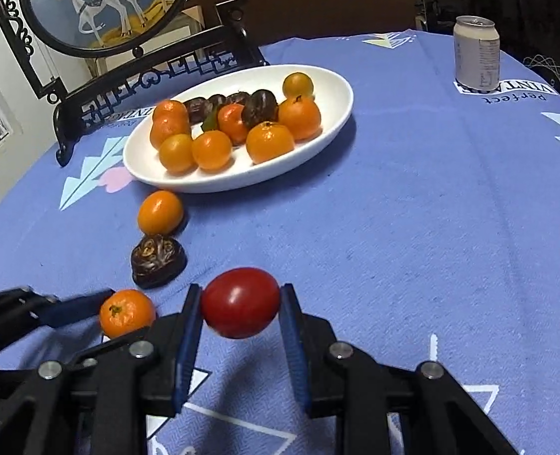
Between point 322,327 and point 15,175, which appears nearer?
point 322,327

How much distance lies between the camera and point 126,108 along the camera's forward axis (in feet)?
1.579

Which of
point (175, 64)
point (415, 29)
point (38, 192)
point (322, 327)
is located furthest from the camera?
point (415, 29)

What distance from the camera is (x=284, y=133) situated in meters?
0.242

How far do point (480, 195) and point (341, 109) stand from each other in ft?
0.492

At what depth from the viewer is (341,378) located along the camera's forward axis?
0.237 ft

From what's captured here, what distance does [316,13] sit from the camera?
0.929m

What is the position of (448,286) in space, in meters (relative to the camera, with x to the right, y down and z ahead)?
(0.104, 0.036, 0.165)

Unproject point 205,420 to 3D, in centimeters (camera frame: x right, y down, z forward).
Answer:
(-3.7, 10.7, 14.1)

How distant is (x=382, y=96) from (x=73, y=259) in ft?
1.269

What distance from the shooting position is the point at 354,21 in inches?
35.94

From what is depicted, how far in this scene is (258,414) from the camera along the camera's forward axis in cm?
14.0

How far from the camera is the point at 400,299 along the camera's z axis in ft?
0.553

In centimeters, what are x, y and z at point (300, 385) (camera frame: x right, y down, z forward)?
(0.7, 4.2, 7.5)

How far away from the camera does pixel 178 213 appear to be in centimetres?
23.4

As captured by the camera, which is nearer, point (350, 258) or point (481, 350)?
point (481, 350)

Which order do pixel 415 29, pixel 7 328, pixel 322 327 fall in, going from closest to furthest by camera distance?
pixel 322 327, pixel 7 328, pixel 415 29

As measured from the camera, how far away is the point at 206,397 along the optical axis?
0.494ft

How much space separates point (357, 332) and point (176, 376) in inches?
4.67

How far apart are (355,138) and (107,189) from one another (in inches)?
11.09

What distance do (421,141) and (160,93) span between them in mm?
438

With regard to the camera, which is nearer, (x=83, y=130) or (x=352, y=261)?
(x=352, y=261)

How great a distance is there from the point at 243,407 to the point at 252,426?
1.2 centimetres
